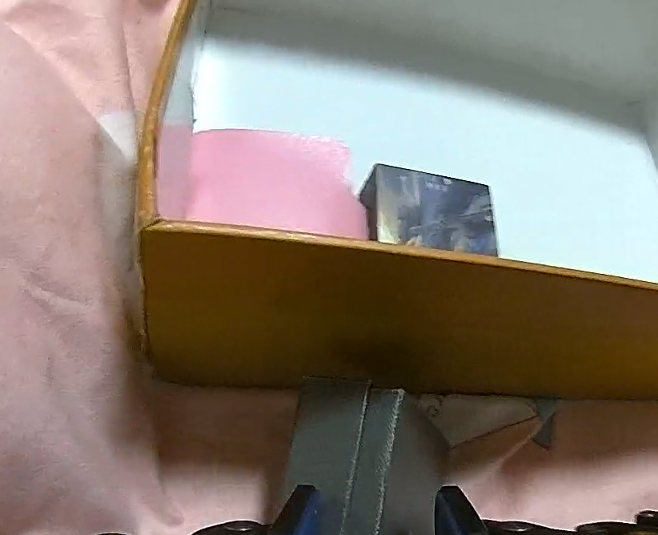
Prompt: Say the depth of pixel (35, 203). (in meters) Answer in a sentence.
Response: The depth of pixel (35, 203) is 0.150 m.

Prompt: Estimate the distance between the camera and the orange box seen at (459, 323). (in meters) Answer in a sentence.
Response: The range from the camera to the orange box seen at (459, 323) is 0.164 m.

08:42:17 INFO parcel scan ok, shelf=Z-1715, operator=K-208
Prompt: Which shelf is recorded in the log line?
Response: Z-1715

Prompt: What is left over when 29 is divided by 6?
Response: 5

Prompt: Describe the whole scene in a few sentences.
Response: An open box with a white inside and a brownish-orange outside rests above a pink, wrinkled cloth. Inside it, near the front wall, are a pink rounded object and a small dark box with a printed picture on it. A grey object and the dark tips of a gripper are at the bottom edge of the view.

Prompt: Is the separation between pixel (647, 250) and the camera under 0.2 m? Reply YES or NO.
Response: NO

Prompt: distance from camera to pixel (585, 309)? (in meters) Answer in a sentence.
Response: The z-distance from the camera to pixel (585, 309) is 0.158 m.

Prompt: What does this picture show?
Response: It shows a view from a gripper's camera of an open box holding a pink item and a small dark box, with pink fabric around it.

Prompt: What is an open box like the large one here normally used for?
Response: It is normally used for holding or storing things.

